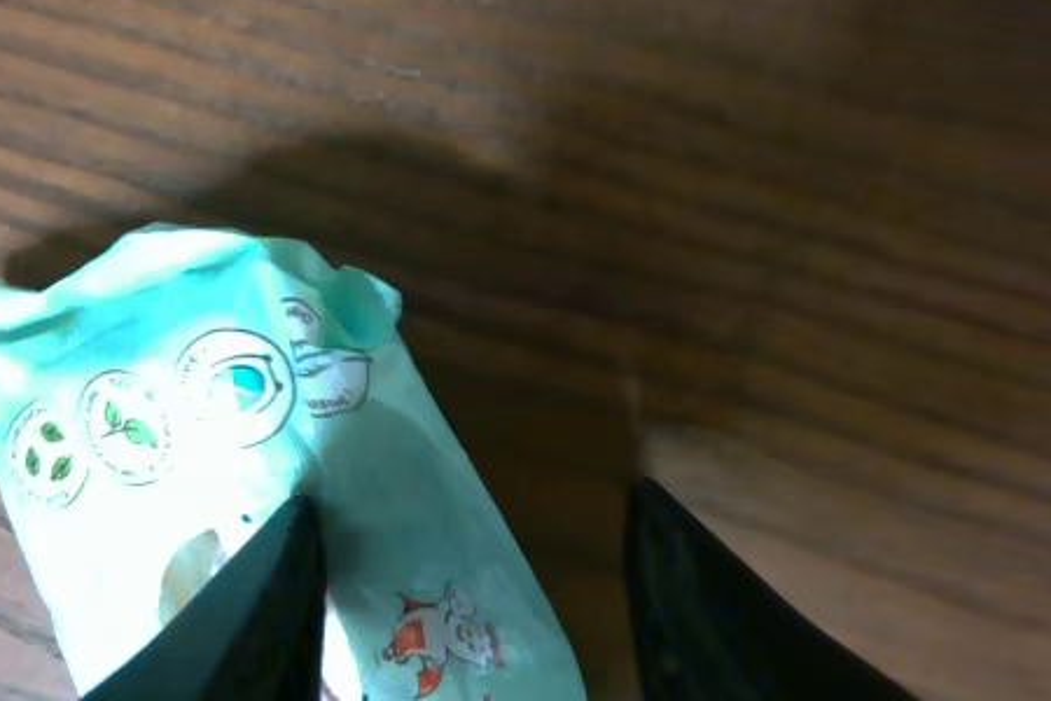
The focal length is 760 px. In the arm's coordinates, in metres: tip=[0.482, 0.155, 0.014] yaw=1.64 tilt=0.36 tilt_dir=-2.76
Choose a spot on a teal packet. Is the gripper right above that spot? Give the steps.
Teal packet: pixel (248, 470)
Where the gripper would land: (449, 553)
Error right in the picture ≈ -0.026 m
Error up in the picture ≈ 0.011 m
Picture right, in the arm's axes = (cos(yaw), sin(yaw)) = (cos(1.64), sin(1.64)) = (-0.069, 0.998)
Picture up, in the arm's axes = (-sin(yaw), cos(yaw)) = (-0.998, -0.069)
Move = error right · picture right + error up · picture up = -0.026 · (-0.069, 0.998) + 0.011 · (-0.998, -0.069) = (-0.009, -0.027) m
Target = tip + move = (0.482, 0.155) + (-0.009, -0.027) = (0.473, 0.128) m
Length of the move = √((-0.009)² + (-0.027)²) = 0.028 m
Lined up (within 0.02 m)? 0.028 ≥ 0.02, so no
